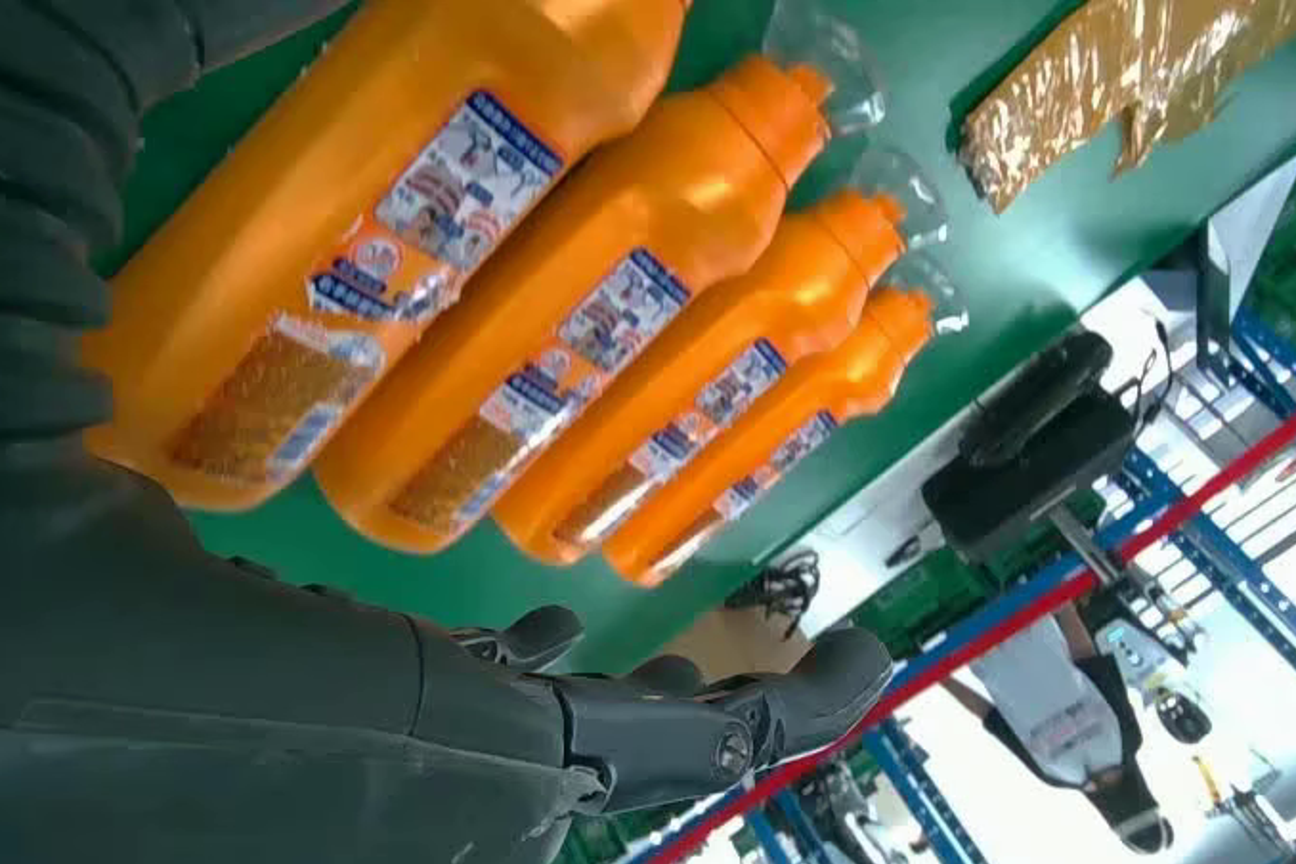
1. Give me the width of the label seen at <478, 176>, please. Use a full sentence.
To grasp the label seen at <478, 176>, the gripper must open about 4 centimeters.
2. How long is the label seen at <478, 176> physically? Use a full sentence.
Judging from the image, the label seen at <478, 176> is about 8 centimeters long.
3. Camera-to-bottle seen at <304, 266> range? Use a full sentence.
The depth at the bottle seen at <304, 266> is 26 centimeters.
